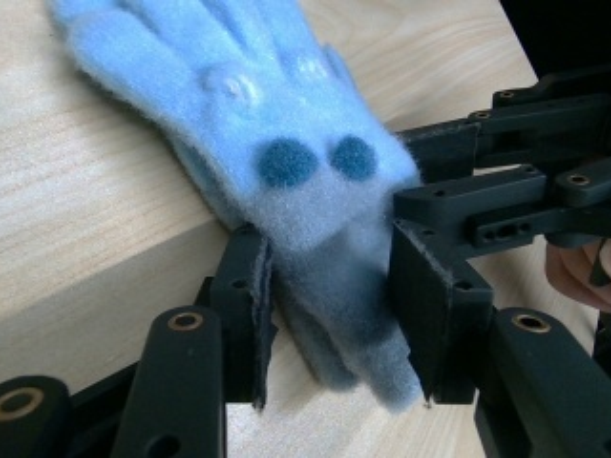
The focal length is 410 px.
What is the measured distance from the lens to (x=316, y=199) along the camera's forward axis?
94 mm

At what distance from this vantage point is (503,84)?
0.31 m

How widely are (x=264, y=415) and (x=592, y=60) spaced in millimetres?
491

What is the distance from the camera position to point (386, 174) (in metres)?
0.11

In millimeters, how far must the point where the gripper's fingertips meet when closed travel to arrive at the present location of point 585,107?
105

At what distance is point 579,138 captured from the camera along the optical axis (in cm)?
14.8

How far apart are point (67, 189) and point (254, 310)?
4.9 centimetres

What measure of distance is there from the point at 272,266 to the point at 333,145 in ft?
0.12

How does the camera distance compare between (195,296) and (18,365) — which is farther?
(195,296)

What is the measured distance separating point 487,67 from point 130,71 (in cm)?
27.9

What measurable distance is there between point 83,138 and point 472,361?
0.09 m

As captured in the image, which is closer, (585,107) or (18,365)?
(18,365)

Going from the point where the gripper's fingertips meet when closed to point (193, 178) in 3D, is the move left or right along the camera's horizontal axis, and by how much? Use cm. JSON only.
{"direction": "left", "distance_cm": 3.5}

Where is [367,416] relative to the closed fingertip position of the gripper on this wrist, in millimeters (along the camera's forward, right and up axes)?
(10, 11, -49)

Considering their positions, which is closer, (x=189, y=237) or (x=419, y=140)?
(x=189, y=237)

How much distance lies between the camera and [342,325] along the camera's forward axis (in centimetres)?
9.2

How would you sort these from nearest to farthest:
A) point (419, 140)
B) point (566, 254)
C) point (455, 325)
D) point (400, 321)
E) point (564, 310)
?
point (455, 325), point (400, 321), point (419, 140), point (566, 254), point (564, 310)

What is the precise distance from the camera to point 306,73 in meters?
0.11

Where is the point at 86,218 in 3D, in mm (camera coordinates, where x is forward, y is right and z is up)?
(86, -46, 2)

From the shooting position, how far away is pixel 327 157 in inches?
4.14

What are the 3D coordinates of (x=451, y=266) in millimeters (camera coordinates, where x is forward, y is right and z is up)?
(72, 25, -6)

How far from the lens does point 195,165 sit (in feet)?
0.32

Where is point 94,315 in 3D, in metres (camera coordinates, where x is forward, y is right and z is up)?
(0.082, -0.042, -0.017)

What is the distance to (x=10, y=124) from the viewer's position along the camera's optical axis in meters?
0.08

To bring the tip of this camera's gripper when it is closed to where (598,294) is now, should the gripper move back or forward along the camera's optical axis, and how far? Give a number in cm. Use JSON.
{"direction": "forward", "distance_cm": 5.3}

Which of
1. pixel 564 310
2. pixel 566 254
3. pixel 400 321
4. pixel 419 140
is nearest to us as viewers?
pixel 400 321
